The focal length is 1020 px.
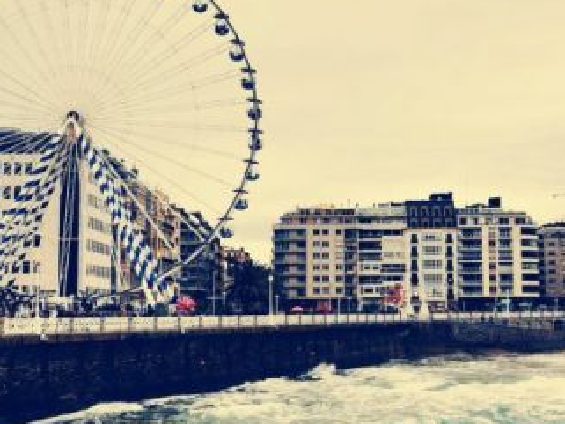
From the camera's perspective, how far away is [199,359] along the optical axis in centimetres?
7709

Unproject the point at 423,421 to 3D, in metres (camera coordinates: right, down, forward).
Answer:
(7.64, 11.37, 55.39)

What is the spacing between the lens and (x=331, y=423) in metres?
55.2

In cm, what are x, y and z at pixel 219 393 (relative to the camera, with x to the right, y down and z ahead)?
(-479, 1372, 7733)

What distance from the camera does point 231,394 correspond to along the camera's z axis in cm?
7470

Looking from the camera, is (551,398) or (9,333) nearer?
(9,333)

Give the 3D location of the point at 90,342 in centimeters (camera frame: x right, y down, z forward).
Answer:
(-1206, 819, 6431)

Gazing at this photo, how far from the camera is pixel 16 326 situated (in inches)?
2300

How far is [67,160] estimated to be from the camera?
2507 inches

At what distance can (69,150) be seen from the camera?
204 feet

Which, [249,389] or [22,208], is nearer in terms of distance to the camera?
[22,208]

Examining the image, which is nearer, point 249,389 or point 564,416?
point 564,416

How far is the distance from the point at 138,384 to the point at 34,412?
1210cm

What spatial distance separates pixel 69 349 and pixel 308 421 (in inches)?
618

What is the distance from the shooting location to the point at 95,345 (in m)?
64.9

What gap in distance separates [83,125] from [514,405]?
31490 millimetres

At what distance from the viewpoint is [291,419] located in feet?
188

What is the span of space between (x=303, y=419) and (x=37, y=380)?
1529 cm

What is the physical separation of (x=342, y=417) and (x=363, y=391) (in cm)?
1781

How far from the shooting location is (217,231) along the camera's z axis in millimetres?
65709

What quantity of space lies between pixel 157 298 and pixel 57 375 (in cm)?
740
